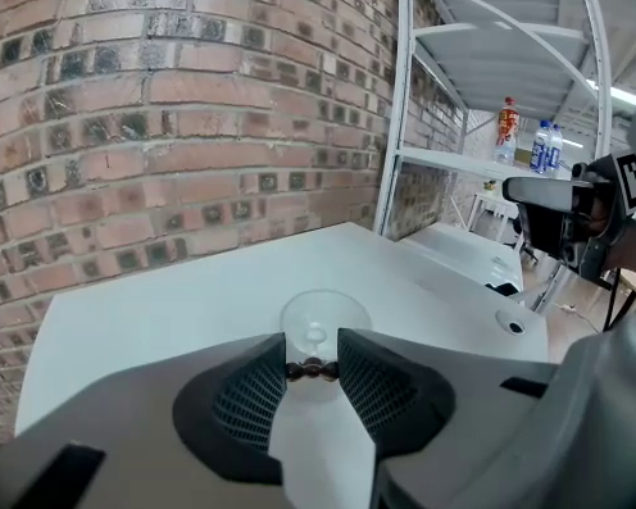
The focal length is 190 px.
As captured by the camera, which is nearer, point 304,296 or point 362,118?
point 304,296

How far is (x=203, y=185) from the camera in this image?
0.325 m

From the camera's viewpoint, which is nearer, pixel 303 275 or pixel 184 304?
pixel 184 304

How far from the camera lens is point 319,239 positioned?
520 mm

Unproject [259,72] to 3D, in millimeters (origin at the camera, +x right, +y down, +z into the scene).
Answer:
(-116, -357, 275)

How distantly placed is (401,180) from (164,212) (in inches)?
33.76

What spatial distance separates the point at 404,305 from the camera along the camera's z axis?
324 millimetres

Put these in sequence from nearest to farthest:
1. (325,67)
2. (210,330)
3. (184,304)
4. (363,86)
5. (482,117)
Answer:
(210,330), (184,304), (325,67), (363,86), (482,117)

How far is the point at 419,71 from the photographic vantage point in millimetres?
544

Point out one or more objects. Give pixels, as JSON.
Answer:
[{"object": "spoon", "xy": [314, 371]}]

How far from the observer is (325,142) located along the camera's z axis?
452 millimetres

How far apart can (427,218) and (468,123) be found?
737 millimetres

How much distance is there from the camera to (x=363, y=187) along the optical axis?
2.066 ft

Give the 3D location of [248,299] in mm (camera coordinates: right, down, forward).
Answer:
(-115, 76, 310)

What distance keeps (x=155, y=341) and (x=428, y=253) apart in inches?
39.60

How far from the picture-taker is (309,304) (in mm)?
198

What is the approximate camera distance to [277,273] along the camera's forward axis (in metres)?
0.377

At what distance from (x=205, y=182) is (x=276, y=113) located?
0.208 metres
